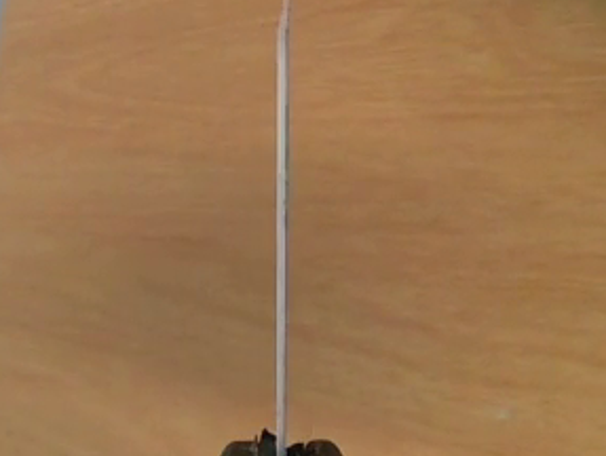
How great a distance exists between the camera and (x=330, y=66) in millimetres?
362

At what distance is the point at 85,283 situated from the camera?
0.47 meters

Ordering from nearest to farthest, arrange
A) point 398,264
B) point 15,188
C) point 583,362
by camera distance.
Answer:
point 583,362 → point 398,264 → point 15,188

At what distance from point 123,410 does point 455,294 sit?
0.21 m

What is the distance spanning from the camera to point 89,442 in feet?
1.47

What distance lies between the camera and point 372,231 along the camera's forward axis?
0.33 m

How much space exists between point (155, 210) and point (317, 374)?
145 millimetres

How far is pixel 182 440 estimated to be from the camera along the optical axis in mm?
394

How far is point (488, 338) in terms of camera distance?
289mm

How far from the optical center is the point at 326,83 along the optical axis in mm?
363

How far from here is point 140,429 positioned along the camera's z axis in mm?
417

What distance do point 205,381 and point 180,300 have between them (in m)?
0.04

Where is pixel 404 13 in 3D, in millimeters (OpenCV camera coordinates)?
(41, -87, 337)

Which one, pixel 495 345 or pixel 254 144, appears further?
pixel 254 144

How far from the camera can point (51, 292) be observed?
498 mm

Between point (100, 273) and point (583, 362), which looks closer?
point (583, 362)

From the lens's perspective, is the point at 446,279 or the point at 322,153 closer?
the point at 446,279

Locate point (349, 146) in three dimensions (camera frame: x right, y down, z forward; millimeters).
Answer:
(19, -34, 347)

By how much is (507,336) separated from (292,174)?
0.13 metres

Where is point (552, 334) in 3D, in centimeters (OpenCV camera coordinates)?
(8.0, 3.4, 27.3)

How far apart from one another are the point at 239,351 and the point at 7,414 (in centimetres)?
21.7

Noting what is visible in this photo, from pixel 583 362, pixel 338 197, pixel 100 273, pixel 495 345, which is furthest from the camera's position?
pixel 100 273

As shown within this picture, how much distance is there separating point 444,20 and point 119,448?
0.27 meters
